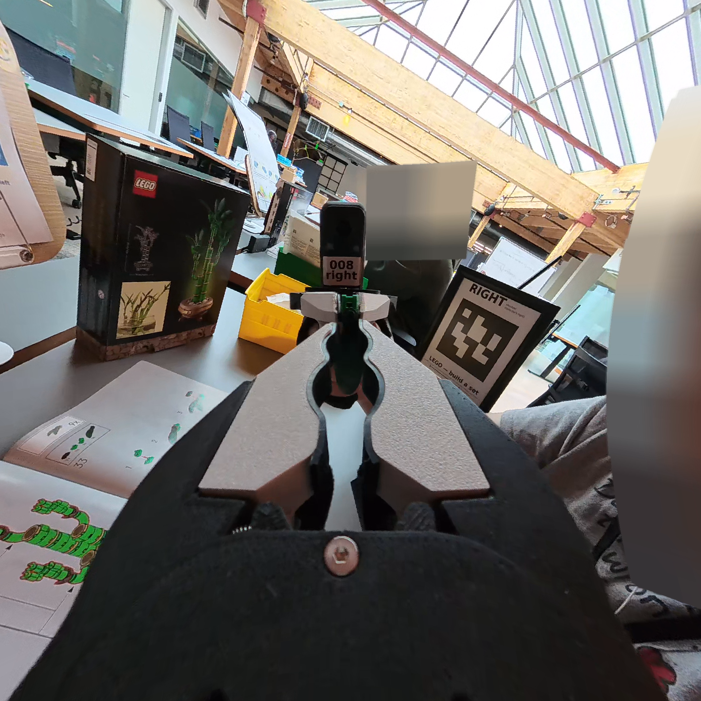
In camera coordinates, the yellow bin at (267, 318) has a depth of 57.7 cm.
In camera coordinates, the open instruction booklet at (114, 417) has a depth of 34.0 cm.
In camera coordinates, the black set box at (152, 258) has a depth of 37.9 cm.
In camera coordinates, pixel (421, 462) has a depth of 7.0 cm.
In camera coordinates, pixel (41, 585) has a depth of 21.0 cm.
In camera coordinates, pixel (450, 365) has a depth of 76.5 cm.
